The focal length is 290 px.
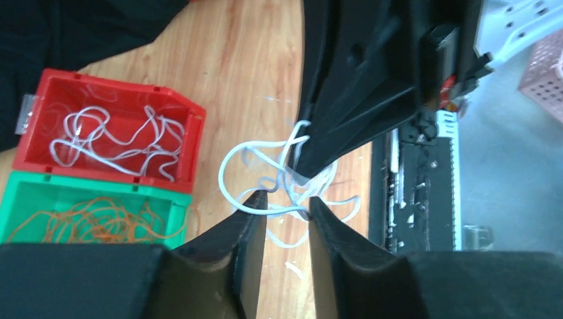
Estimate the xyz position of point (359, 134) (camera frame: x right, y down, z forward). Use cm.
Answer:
(4.5, -1.4, 16.7)

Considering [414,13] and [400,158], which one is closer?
[414,13]

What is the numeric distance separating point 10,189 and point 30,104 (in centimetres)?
9.3

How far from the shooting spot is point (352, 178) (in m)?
0.46

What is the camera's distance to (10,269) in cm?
3.3

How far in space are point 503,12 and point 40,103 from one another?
0.54 m

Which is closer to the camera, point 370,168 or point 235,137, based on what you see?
point 235,137

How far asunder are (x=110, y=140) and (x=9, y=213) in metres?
0.14

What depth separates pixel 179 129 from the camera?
0.42m

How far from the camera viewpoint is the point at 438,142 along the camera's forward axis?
504 mm

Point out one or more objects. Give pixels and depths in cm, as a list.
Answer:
- red bin (33, 143): 32.1 cm

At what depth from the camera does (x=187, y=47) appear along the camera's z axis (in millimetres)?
457

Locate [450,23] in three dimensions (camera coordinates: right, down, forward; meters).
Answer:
(0.071, -0.057, 0.120)

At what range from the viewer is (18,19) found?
0.35 meters

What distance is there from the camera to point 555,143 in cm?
55.7

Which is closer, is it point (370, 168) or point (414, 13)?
point (414, 13)

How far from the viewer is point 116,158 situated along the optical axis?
377 mm

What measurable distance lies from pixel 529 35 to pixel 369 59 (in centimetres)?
35.1
